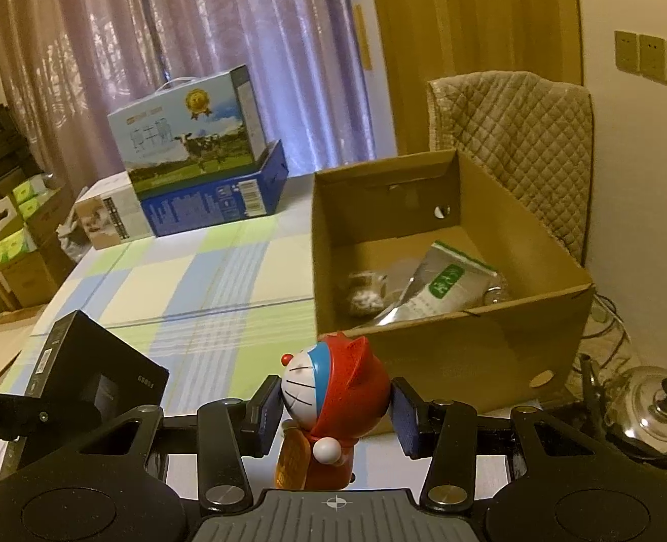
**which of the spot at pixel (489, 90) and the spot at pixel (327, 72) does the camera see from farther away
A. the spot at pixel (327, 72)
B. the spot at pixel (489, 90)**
A. the spot at pixel (327, 72)

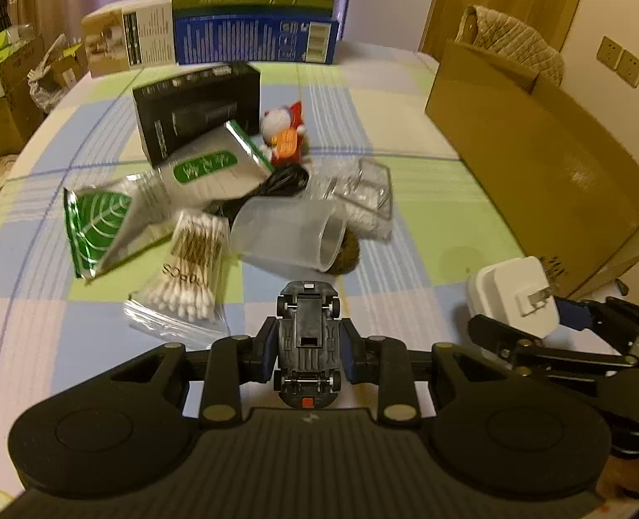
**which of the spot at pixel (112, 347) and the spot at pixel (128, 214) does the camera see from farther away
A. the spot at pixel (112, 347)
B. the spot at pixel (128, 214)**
B. the spot at pixel (128, 214)

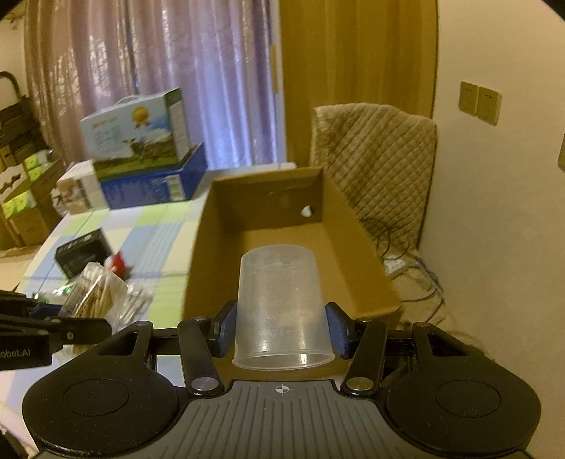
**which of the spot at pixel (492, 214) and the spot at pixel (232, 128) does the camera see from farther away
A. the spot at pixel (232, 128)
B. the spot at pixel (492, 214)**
A. the spot at pixel (232, 128)

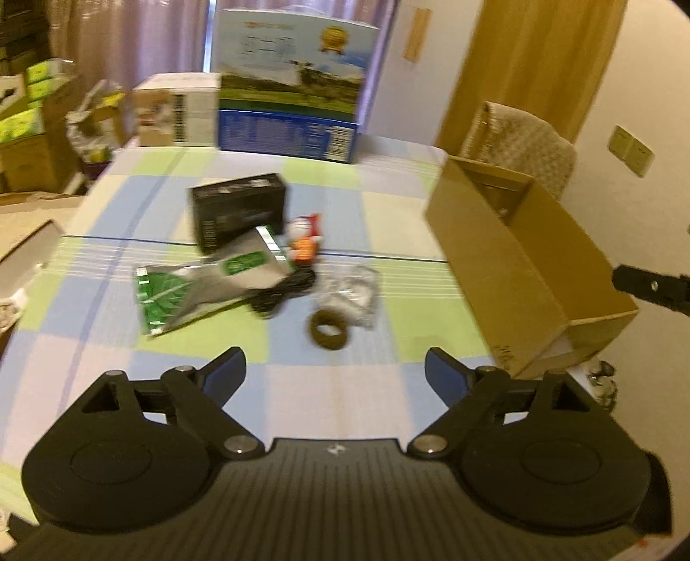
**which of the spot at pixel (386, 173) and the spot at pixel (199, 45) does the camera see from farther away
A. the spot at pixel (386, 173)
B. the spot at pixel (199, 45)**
B. the spot at pixel (199, 45)

